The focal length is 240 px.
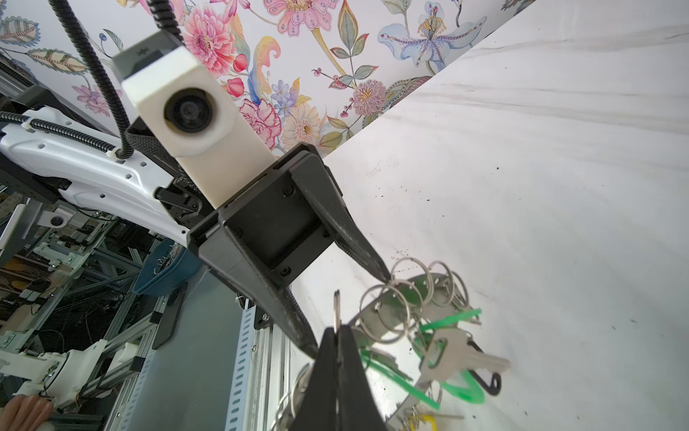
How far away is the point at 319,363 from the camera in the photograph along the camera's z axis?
0.073m

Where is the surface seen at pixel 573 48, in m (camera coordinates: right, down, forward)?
(0.364, -0.221, 0.366)

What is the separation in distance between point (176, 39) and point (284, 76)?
1.710ft

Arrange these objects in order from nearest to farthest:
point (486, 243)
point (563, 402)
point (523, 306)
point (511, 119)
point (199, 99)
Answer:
1. point (199, 99)
2. point (563, 402)
3. point (523, 306)
4. point (486, 243)
5. point (511, 119)

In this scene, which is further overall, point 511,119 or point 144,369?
point 144,369

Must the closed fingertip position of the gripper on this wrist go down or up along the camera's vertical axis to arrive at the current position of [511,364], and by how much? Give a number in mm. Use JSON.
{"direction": "down", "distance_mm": 88}

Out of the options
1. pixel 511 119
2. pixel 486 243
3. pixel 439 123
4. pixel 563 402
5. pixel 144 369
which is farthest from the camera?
pixel 144 369

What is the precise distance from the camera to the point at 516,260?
263 mm

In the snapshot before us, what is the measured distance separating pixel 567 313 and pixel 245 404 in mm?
423

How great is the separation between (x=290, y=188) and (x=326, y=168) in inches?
1.03

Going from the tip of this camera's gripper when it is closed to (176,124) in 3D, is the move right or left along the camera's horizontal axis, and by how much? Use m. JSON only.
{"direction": "left", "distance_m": 0.071}

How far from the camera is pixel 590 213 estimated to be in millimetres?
247

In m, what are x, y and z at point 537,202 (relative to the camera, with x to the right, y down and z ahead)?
(0.237, -0.001, 0.281)

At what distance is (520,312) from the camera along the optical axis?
9.34 inches

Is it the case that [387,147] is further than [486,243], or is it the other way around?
[387,147]

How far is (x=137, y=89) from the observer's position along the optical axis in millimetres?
93

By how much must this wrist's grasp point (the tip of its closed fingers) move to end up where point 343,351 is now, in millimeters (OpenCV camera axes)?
(4, -6, -17)

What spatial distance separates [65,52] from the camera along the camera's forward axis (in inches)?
19.65

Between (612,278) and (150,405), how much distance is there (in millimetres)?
770

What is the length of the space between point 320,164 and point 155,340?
29.38 inches

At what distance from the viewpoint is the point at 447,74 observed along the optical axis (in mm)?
521

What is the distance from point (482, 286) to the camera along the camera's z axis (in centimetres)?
26.9

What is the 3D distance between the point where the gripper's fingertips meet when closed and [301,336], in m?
0.015

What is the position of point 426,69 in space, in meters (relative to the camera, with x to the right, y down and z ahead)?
(0.224, -0.310, 0.594)

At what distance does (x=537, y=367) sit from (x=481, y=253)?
11.0 cm

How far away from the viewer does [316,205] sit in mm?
135

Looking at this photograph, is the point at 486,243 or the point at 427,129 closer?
the point at 486,243
